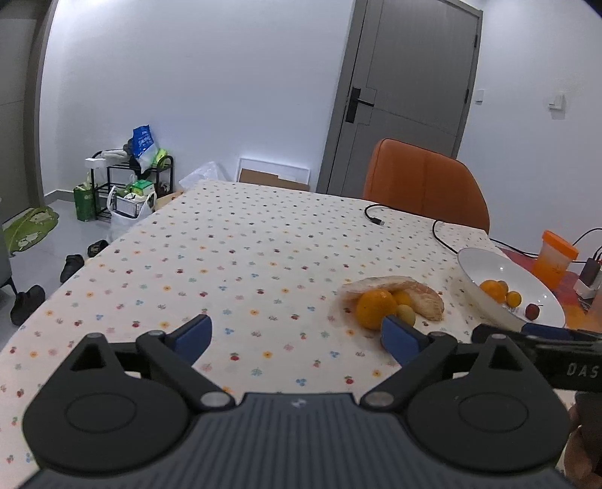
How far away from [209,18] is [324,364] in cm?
197.7

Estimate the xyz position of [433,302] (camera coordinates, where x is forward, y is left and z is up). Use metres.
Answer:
(0.280, -0.150, -0.058)

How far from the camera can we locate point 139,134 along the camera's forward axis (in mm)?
1447

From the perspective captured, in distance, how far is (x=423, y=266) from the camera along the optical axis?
1.237 ft

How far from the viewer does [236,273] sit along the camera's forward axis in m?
0.292

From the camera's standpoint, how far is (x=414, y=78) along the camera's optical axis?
4.582 feet

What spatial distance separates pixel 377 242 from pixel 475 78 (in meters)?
1.778

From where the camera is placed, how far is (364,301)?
0.245m

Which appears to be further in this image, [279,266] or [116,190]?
[116,190]

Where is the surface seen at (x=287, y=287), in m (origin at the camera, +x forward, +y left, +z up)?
(0.287, 0.011, -0.038)

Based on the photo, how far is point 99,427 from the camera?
0.040 metres

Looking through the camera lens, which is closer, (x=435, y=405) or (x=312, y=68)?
(x=435, y=405)

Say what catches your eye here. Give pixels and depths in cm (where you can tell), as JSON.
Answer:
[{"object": "orange-lidded container", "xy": [555, 256]}, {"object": "bowl", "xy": [485, 263], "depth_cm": 38.3}]

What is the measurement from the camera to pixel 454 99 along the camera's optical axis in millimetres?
1427

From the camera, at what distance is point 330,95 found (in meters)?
1.509

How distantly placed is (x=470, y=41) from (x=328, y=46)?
3.297 feet

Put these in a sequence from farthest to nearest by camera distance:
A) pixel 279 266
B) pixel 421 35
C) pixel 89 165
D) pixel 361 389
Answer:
pixel 89 165 → pixel 421 35 → pixel 279 266 → pixel 361 389

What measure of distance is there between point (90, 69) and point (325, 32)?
176.3 centimetres
